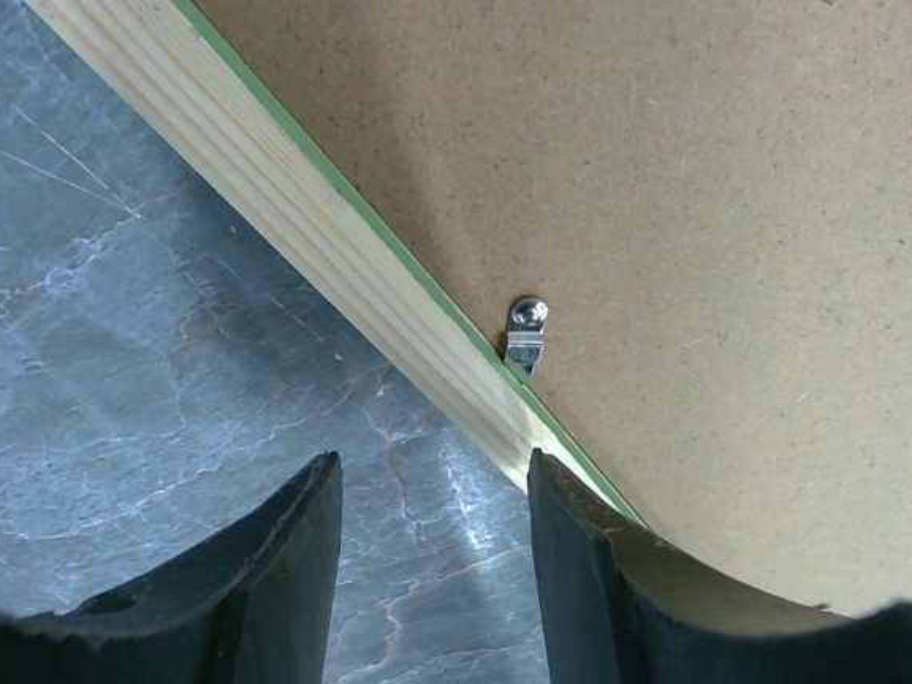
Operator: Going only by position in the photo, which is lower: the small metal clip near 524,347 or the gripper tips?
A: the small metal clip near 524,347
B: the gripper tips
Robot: B
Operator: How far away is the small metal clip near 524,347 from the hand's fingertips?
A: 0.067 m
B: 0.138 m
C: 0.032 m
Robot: C
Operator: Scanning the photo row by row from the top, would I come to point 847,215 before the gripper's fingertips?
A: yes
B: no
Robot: A
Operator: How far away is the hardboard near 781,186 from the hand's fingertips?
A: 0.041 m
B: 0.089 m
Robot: B
